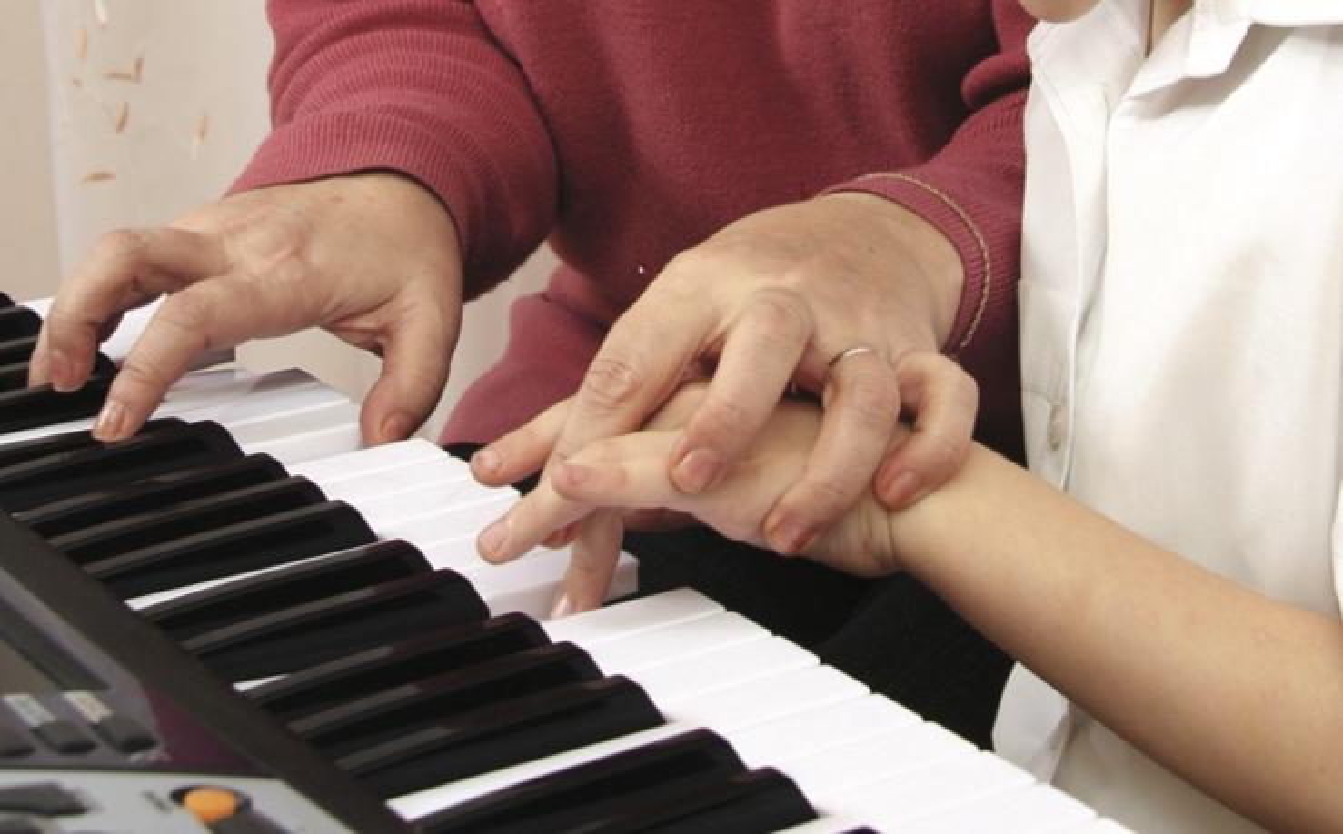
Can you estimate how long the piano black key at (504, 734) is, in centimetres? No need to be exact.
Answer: 8 centimeters
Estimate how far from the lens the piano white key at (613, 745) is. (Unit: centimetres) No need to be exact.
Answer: 82 centimeters
